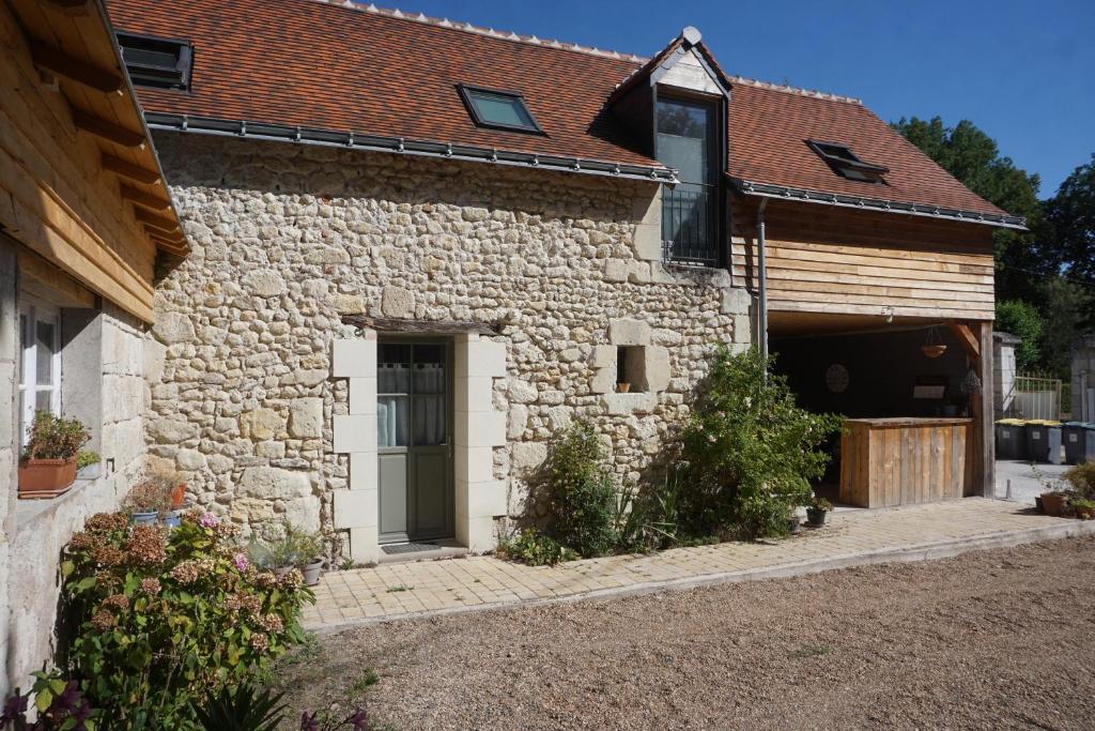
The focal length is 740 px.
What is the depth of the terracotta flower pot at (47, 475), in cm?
344.7
